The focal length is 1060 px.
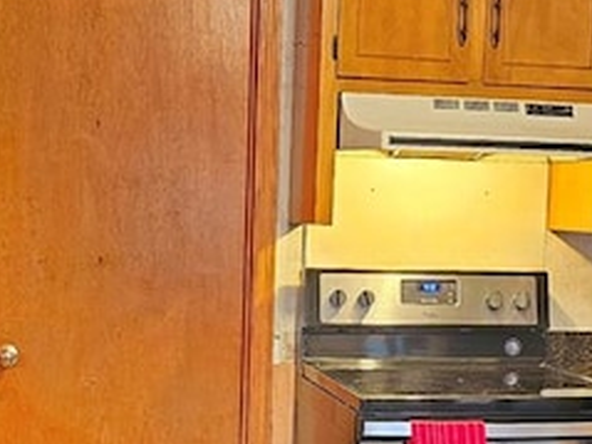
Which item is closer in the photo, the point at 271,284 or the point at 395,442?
the point at 395,442

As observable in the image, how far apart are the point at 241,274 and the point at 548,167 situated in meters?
1.01

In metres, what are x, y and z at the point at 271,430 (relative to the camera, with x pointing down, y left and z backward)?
(0.63, 0.08, -3.18)

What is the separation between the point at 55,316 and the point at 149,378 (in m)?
0.34

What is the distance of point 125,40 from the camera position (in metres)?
3.10

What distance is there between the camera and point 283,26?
314 cm

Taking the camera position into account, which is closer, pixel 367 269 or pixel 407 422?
pixel 407 422

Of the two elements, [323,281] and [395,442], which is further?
[323,281]

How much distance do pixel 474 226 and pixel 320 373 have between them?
0.71m

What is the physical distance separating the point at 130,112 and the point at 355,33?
708 millimetres

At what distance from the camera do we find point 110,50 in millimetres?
3091

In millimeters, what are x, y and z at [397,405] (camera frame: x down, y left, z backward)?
(448, -246, -2600)

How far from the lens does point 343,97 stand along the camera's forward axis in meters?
2.86

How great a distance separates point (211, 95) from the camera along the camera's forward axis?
3.17 m

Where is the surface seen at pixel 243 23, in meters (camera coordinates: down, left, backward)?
(-0.58, 0.16, -3.17)

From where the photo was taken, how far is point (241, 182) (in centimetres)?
319

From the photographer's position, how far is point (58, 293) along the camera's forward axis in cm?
307

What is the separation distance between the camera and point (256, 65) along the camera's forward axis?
3.16 metres

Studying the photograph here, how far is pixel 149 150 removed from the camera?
10.3 feet

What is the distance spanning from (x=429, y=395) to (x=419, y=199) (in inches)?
30.5

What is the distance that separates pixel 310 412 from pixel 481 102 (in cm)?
98
